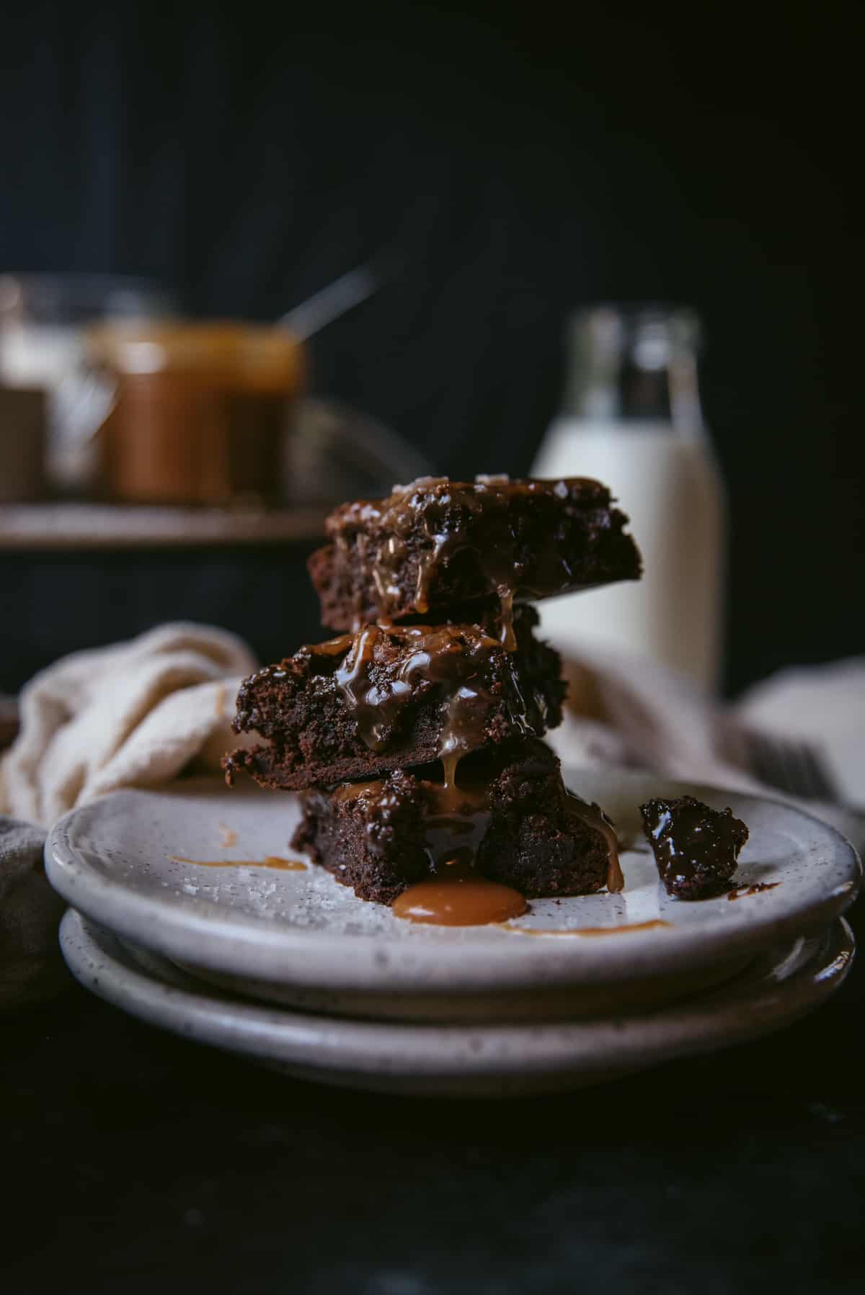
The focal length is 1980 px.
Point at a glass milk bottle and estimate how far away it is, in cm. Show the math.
Pixel: (647, 485)
Edges: (624, 308), (665, 663)
Size in the image = √((665 − 624)² + (663 − 308)²) = 357 px
Real size ≈ 14.3 cm
Distance = focal length × real size / size in the image = 1980 × 14.3 / 357 = 79.3 cm
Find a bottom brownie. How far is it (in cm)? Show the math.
Pixel: (463, 829)
Edges: (297, 829), (611, 829)
Size in the image = 611 − 297 = 314 px
Real size ≈ 6.8 cm
Distance = focal length × real size / size in the image = 1980 × 6.8 / 314 = 42.9 cm
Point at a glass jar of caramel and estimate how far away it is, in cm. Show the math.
Pixel: (196, 410)
Edges: (100, 429), (300, 390)
Size in the image = √((300 − 100)² + (429 − 390)²) = 204 px
Real size ≈ 7.5 cm
Distance = focal length × real size / size in the image = 1980 × 7.5 / 204 = 72.8 cm
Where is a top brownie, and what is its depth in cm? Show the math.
Pixel: (467, 547)
Edges: (309, 567), (623, 526)
Size in the image = √((623 − 309)² + (567 − 526)²) = 317 px
Real size ≈ 7.1 cm
Distance = focal length × real size / size in the image = 1980 × 7.1 / 317 = 44.3 cm
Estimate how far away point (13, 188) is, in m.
0.96
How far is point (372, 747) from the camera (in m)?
0.43
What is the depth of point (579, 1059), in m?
0.36
